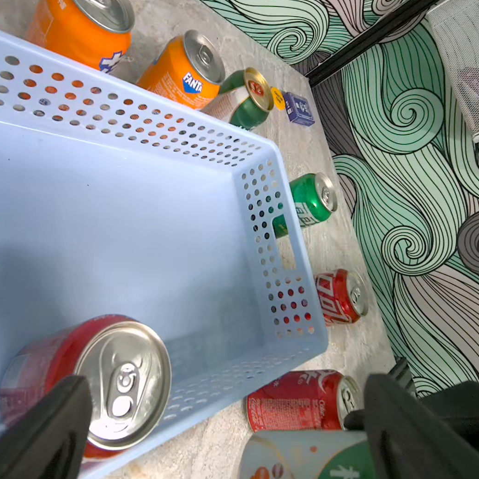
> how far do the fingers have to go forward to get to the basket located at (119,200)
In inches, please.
approximately 8.8 inches
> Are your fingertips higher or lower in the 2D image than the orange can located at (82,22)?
lower
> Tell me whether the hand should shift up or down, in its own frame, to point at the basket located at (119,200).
down
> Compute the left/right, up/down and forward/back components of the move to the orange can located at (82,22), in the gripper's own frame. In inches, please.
left by 4.0 inches / up by 4.0 inches / forward by 7.6 inches
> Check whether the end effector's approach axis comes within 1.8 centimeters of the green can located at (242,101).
no
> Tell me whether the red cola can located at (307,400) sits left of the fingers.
no
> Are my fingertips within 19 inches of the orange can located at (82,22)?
yes
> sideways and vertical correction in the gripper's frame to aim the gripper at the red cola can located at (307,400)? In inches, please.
right by 3.2 inches / down by 8.0 inches
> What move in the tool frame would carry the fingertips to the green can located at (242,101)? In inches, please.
right by 0.7 inches / up by 1.4 inches / forward by 12.1 inches
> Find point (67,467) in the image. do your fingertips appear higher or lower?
higher
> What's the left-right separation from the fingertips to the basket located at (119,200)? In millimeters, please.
left by 107 millimeters
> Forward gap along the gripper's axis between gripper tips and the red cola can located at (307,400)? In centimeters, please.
approximately 13.3 centimeters
